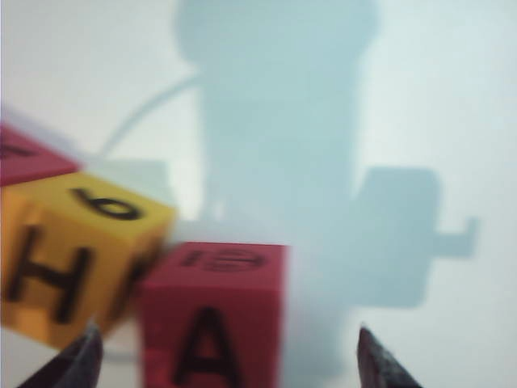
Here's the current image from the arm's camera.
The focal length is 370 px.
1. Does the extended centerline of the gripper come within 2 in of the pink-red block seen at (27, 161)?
no
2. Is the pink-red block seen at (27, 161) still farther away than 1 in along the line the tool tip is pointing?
yes
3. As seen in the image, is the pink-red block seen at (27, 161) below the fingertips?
no
